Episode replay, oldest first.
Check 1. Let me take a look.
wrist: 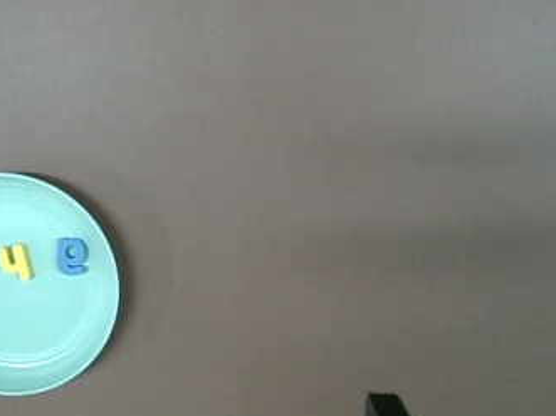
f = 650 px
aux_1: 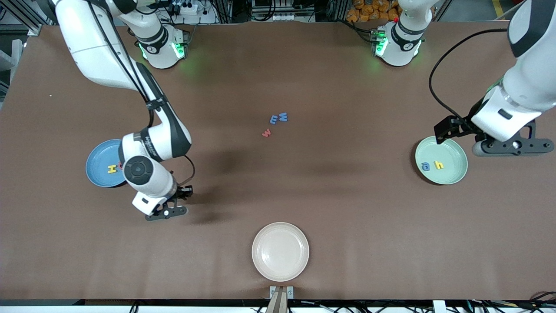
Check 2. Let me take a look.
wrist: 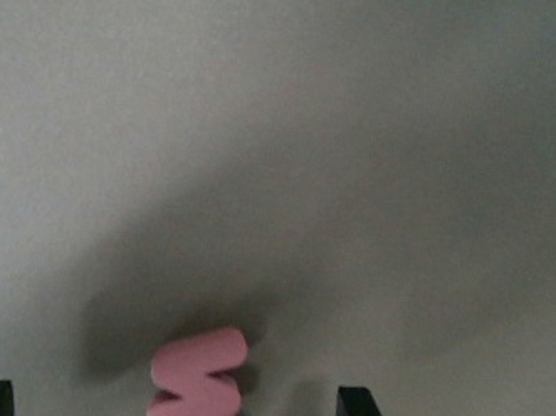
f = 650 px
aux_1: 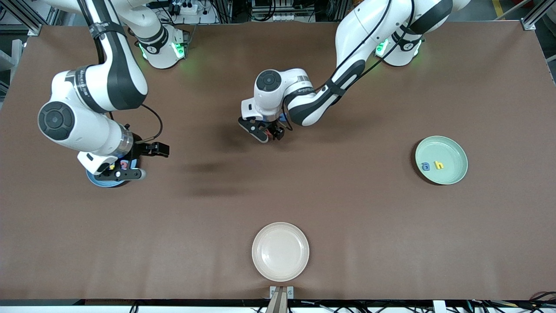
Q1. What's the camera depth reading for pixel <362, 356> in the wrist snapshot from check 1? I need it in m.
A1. 0.60

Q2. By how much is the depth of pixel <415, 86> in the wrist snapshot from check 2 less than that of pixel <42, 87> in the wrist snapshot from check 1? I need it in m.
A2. 0.37

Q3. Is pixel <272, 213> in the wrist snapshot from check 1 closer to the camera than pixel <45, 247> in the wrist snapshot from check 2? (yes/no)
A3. No.

